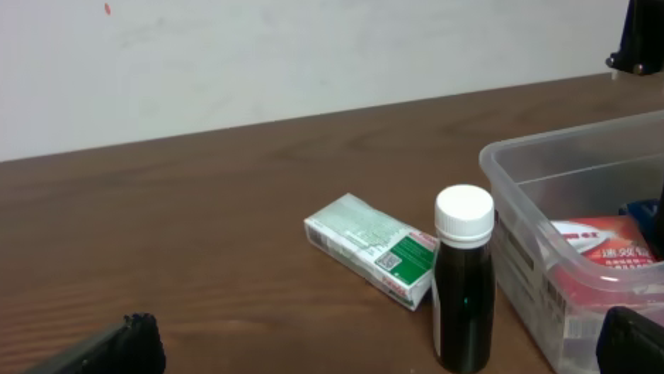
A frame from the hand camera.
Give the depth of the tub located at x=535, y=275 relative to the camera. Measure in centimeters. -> About 24.9 centimeters from the camera.
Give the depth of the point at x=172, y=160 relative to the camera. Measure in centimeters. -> About 57.0 centimeters from the camera.
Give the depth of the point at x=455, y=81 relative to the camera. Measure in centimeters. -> About 60.8 centimeters from the camera.
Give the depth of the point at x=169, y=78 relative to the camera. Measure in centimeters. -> About 58.6 centimeters from the camera.
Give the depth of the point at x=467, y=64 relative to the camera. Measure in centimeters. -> About 59.7 centimeters from the camera.
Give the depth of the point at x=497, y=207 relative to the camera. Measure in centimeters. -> About 27.7 centimeters from the camera.
